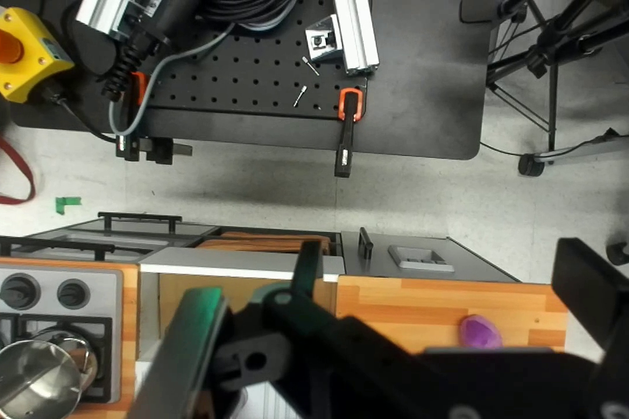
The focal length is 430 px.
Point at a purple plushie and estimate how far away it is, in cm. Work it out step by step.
Pixel: (479, 332)
Endpoints: (459, 331), (498, 331)
Span in pixels = 498 − 459 = 39 px
Actual span ≈ 6.2 cm
Distance = focal length × actual span ÷ span in pixels = 430 × 6.2 ÷ 39 = 68.4 cm
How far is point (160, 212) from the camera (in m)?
1.231
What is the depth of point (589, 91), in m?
1.248
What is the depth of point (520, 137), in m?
1.276
